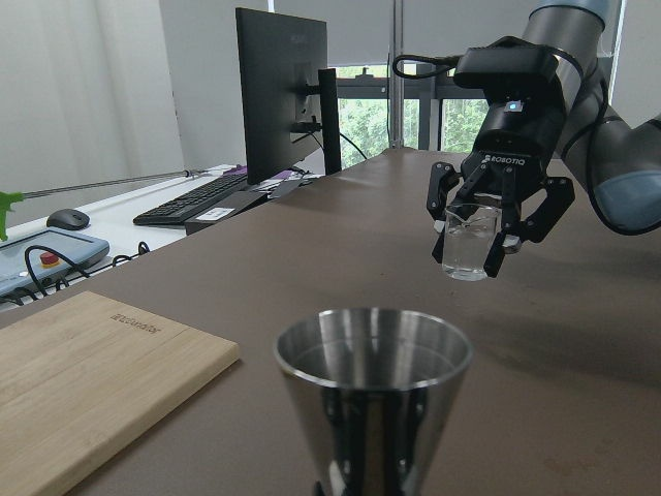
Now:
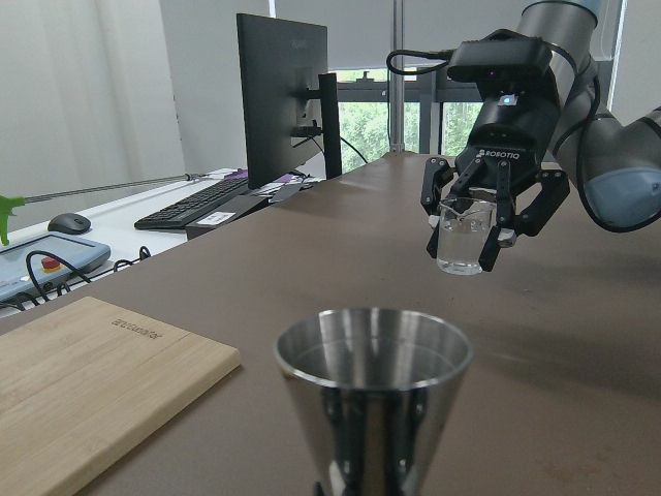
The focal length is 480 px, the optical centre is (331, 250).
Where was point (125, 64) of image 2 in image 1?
[124, 60]
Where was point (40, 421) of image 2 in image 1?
[39, 414]
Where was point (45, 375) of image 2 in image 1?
[44, 369]
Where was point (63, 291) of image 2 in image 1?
[62, 286]
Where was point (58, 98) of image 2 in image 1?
[56, 94]
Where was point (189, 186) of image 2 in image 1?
[188, 182]
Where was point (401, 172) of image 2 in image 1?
[400, 168]
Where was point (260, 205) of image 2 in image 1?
[259, 200]
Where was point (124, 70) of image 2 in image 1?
[123, 66]
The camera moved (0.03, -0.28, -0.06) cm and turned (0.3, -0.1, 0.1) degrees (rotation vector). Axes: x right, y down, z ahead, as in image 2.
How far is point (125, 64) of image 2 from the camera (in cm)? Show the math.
Same point in image 1: (124, 60)
Lens distortion: small
Without the rotation = (124, 60) rotated by (-0.3, 0.1, -0.1) degrees = (125, 63)
Disparity in y = 63 − 64 = -1 px, too small to triangulate
Depth ≈ 229.6 cm
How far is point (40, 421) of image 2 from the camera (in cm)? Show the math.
Same point in image 1: (39, 414)
Lens distortion: small
Without the rotation = (39, 414) rotated by (-0.3, 0.1, -0.1) degrees = (40, 417)
Disparity in y = 417 − 421 = -4 px, too small to triangulate
Depth ≈ 36.8 cm
